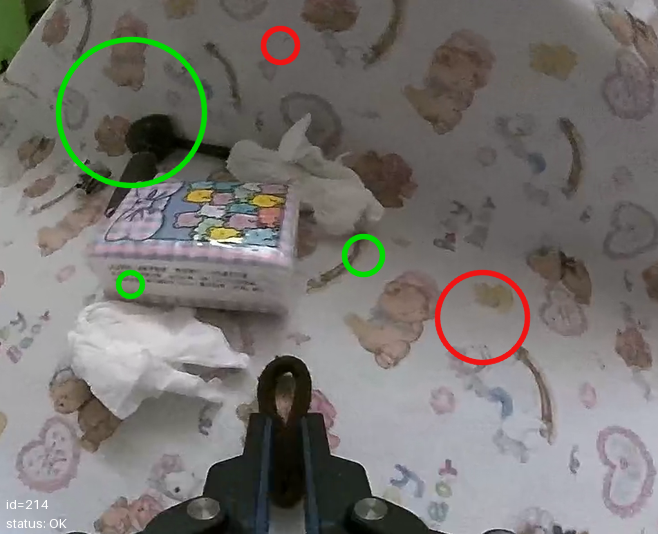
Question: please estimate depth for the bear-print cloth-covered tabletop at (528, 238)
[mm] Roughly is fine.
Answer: about 194 mm

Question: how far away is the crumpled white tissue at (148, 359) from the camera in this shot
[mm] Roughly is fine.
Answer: about 121 mm

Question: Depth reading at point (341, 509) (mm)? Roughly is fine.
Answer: about 77 mm

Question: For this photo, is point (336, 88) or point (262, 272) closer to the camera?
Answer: point (262, 272)

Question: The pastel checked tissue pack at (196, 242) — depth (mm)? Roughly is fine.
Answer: about 140 mm

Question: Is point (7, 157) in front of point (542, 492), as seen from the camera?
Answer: no

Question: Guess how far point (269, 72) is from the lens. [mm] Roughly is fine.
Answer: about 189 mm

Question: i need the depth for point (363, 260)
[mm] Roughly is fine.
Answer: about 182 mm

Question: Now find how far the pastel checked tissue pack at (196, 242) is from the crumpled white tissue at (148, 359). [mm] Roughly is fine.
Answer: about 43 mm

